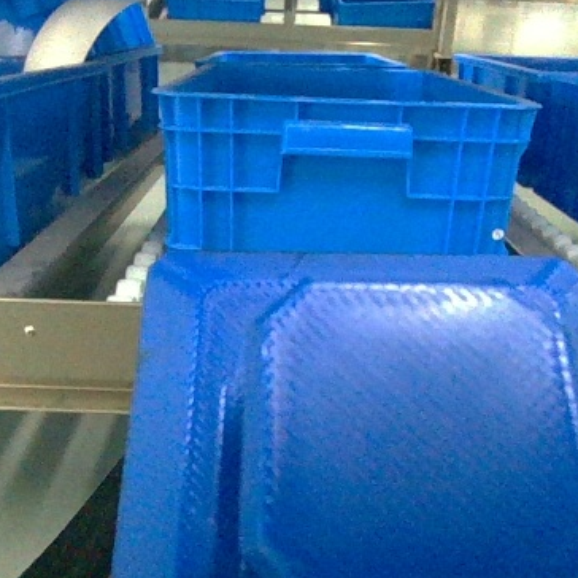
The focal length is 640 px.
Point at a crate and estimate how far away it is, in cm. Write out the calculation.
Position in the image: (342, 159)
Edge pixels: (166, 155), (517, 161)
Size in the image = √((517 − 166)² + (161 − 155)²) = 351 px
Real size ≈ 29.2 cm
Depth = focal length × real size ÷ size in the image = 640 × 29.2 ÷ 351 = 53.2 cm
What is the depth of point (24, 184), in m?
0.62
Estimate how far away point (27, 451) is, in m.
0.88
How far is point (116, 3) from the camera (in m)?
0.84
